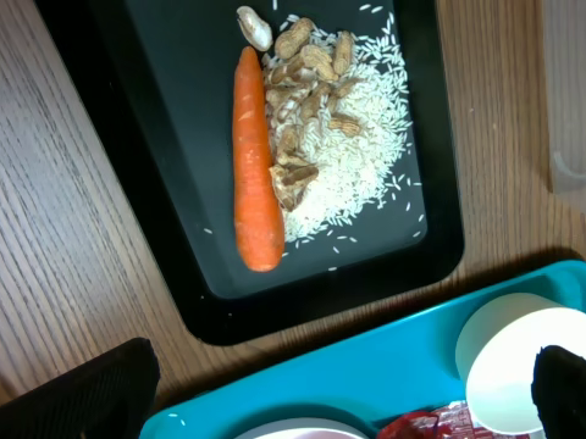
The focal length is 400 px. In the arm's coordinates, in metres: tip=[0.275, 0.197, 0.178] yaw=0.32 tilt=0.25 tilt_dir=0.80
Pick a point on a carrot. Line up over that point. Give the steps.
Carrot: pixel (256, 209)
Where the gripper would land: (288, 189)
Error right in the image ≈ -0.019 m
Error up in the image ≈ -0.010 m
Image right, in the arm's axes = (cos(yaw), sin(yaw)) = (cos(0.32), sin(0.32)) = (0.949, 0.315)
Image up, in the arm's axes = (-sin(yaw), cos(yaw)) = (-0.315, 0.949)
Move = error right × image right + error up × image up = -0.019 × (0.949, 0.315) + (-0.010) × (-0.315, 0.949) = (-0.015, -0.015) m
New position = tip + move = (0.275, 0.197) + (-0.015, -0.015) = (0.260, 0.182) m
Length of the move = √((-0.015)² + (-0.015)²) = 0.021 m
Lined up before moving (within 0.02 m)? 0.021 ≥ 0.02, so no
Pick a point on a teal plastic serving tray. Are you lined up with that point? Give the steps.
Teal plastic serving tray: pixel (382, 376)
Where the gripper would land: (288, 189)
Error right in the image ≈ 0.075 m
Error up in the image ≈ -0.178 m
Image right, in the arm's axes = (cos(yaw), sin(yaw)) = (cos(0.32), sin(0.32)) = (0.949, 0.315)
Image up, in the arm's axes = (-sin(yaw), cos(yaw)) = (-0.315, 0.949)
Move = error right × image right + error up × image up = 0.075 × (0.949, 0.315) + (-0.178) × (-0.315, 0.949) = (0.127, -0.145) m
New position = tip + move = (0.275, 0.197) + (0.127, -0.145) = (0.402, 0.052) m
Length of the move = √(0.127² + (-0.145)²) = 0.193 m
Lined up (within 0.02 m)? 0.193 ≥ 0.02, so no
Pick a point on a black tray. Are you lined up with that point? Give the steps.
Black tray: pixel (148, 49)
Where the gripper would land: (288, 189)
Error right in the image ≈ -0.074 m
Error up in the image ≈ 0.081 m
Image right, in the arm's axes = (cos(yaw), sin(yaw)) = (cos(0.32), sin(0.32)) = (0.949, 0.315)
Image up, in the arm's axes = (-sin(yaw), cos(yaw)) = (-0.315, 0.949)
Move = error right × image right + error up × image up = -0.074 × (0.949, 0.315) + 0.081 × (-0.315, 0.949) = (-0.096, 0.054) m
New position = tip + move = (0.275, 0.197) + (-0.096, 0.054) = (0.179, 0.251) m
Length of the move = √((-0.096)² + 0.054²) = 0.110 m
Lined up (within 0.02 m)? 0.110 ≥ 0.02, so no
